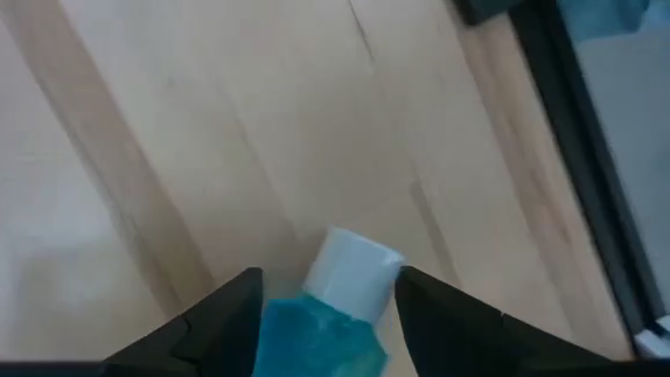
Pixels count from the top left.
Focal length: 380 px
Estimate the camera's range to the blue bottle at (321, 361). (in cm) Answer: 9.6 cm
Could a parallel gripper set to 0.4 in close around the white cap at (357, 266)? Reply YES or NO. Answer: NO
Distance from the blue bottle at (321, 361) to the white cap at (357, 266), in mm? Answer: 26 mm
